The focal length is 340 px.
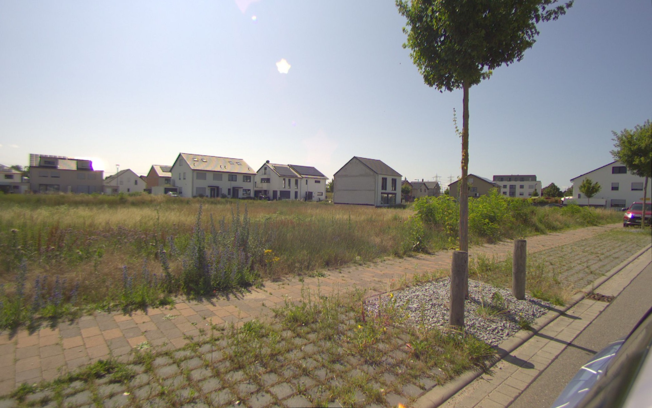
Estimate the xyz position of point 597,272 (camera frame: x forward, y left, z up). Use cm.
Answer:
(708, -580, -145)

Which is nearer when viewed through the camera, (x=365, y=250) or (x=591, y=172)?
(x=365, y=250)

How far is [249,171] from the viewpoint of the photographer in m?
72.9

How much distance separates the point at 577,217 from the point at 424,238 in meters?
17.3

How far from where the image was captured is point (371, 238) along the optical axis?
8172 millimetres

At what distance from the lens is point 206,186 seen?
67.9 meters

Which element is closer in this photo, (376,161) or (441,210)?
(441,210)

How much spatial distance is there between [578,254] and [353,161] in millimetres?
60282

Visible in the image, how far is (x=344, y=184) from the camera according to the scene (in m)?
70.8

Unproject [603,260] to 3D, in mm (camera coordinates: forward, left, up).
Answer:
(8468, -7071, -1472)

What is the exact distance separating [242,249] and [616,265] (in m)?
8.60

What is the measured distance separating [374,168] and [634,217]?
46.4 m

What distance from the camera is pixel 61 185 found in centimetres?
7985

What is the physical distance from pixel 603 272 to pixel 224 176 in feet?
226

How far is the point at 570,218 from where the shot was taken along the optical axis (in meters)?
20.9

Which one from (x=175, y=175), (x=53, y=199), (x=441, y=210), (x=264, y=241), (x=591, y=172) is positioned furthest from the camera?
(x=175, y=175)

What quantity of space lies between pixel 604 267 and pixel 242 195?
69.6m

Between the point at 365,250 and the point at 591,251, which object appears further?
the point at 591,251

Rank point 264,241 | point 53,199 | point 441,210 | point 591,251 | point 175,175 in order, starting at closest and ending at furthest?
point 264,241, point 591,251, point 441,210, point 53,199, point 175,175

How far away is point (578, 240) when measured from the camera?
12389 mm

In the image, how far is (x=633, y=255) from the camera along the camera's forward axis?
31.2 feet

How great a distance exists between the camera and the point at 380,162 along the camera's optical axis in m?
72.1

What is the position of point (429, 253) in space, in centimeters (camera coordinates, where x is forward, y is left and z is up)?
(847, -272, -129)
